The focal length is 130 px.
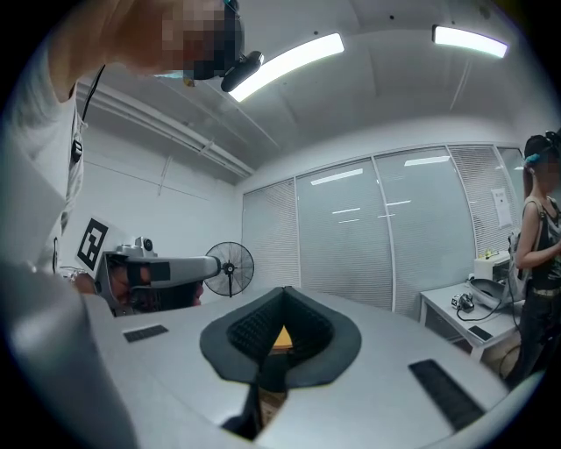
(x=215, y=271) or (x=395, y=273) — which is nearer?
(x=215, y=271)

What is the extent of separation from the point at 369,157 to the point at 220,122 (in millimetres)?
2341

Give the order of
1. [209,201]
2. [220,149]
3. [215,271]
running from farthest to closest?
[209,201], [220,149], [215,271]

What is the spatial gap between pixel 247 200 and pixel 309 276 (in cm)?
164.3

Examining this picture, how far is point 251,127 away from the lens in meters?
2.18

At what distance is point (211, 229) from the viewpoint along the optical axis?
197.6 centimetres

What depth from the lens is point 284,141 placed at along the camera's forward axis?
7.076ft

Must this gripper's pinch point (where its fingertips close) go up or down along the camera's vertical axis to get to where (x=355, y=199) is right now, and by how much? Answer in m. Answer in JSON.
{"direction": "up", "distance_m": 0.331}

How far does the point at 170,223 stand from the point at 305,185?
75.77 inches

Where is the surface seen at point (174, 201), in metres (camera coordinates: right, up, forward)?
(-1.508, 0.303, 1.556)

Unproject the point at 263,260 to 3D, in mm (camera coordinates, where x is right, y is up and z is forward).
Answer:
(-290, -580, 1968)

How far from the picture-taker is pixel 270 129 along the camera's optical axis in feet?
7.33

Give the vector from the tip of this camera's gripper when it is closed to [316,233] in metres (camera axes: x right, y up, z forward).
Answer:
(0.429, -0.083, 1.532)

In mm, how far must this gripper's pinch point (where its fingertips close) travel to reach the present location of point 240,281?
2069

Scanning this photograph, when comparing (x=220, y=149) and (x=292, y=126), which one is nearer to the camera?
(x=220, y=149)

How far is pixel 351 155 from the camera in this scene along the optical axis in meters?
1.54

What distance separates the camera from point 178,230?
1.54 m

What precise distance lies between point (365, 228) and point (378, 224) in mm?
147

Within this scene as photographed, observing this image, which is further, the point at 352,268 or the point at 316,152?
the point at 316,152

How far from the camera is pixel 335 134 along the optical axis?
5.568 ft

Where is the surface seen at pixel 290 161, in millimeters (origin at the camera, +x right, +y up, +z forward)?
(130, 977, 2011)

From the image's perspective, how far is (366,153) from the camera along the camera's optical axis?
1431mm

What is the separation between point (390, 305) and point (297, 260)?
1.24 metres

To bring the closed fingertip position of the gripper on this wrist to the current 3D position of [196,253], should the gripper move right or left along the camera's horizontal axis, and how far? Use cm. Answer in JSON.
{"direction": "left", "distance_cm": 122.9}

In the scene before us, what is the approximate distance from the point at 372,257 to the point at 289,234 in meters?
1.07

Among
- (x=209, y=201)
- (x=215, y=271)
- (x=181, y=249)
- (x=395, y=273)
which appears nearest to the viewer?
(x=215, y=271)

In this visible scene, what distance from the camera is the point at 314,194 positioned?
1.73 meters
